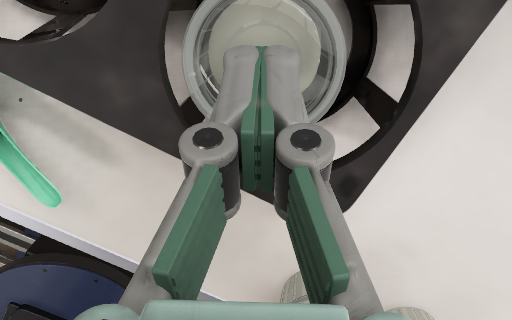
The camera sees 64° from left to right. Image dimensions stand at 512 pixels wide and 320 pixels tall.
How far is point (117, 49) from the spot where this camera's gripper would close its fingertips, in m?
0.05

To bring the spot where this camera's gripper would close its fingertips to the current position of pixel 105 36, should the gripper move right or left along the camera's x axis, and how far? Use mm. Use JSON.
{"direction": "left", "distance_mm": 52}

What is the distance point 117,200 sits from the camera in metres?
0.22

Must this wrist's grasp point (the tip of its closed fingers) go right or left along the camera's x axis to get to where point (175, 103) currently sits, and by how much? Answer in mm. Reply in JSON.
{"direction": "left", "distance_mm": 31}

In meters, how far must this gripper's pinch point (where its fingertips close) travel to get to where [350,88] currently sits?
0.07

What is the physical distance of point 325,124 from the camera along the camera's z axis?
0.20m

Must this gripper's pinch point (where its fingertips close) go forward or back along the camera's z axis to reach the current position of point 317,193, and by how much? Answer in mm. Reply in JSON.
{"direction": "back", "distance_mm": 44}

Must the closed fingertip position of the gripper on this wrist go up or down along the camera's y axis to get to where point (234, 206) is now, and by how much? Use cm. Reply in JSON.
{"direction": "down", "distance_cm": 3.3}

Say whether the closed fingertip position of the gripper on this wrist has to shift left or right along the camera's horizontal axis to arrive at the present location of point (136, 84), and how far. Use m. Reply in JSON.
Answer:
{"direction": "left", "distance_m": 0.044}

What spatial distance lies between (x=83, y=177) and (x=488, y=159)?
0.21 m

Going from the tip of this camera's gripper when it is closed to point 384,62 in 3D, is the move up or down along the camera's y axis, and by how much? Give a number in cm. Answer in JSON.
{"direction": "up", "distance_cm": 2.4}

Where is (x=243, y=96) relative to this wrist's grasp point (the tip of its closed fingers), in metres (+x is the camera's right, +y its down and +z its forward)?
(-0.005, 0.002, -0.020)

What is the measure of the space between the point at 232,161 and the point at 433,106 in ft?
0.43

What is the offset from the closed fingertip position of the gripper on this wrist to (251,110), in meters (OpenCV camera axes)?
(-0.003, 0.007, -0.023)

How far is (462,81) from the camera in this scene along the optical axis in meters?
0.19

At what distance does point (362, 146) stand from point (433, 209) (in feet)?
0.28

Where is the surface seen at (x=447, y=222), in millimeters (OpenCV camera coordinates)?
(103, 34, 220)

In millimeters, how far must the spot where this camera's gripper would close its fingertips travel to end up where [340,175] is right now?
46

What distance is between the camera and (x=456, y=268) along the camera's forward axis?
23.2 cm

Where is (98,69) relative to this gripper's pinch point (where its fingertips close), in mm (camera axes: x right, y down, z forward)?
(-57, -12, 8)
